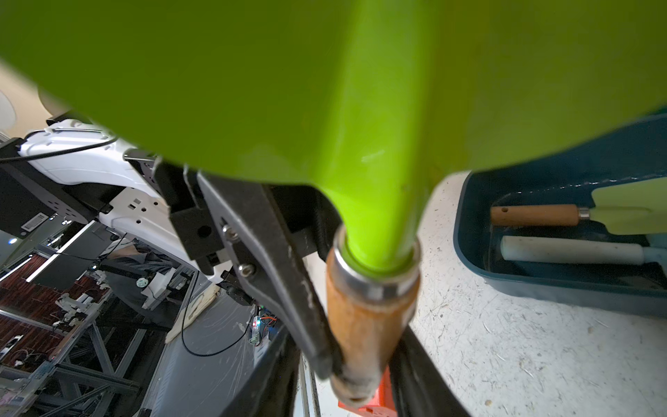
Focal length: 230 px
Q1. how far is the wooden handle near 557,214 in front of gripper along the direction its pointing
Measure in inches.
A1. That'd be 6.2 in.

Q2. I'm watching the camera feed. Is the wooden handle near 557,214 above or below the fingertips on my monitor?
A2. In the camera image, the wooden handle near 557,214 is above the fingertips.

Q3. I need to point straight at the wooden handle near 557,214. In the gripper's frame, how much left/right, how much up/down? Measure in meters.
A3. It's 0.233 m right and 0.034 m down in the gripper's frame.

